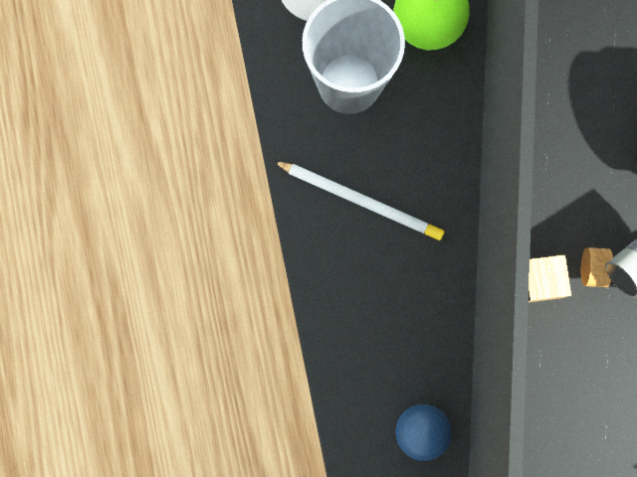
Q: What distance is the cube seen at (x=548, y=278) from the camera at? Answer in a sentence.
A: The cube seen at (x=548, y=278) appears at a camera distance of 79.1 cm.
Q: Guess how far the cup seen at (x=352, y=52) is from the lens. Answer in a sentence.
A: Seen from the camera, the cup seen at (x=352, y=52) lies at a depth of 84.0 cm.
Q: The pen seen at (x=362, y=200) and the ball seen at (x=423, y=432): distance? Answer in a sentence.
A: The distance of the pen seen at (x=362, y=200) from the ball seen at (x=423, y=432) is about 19.1 cm.
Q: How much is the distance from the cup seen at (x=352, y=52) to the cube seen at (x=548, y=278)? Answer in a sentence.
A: The vector from the cup seen at (x=352, y=52) to the cube seen at (x=548, y=278) has a length of 24.2 cm.
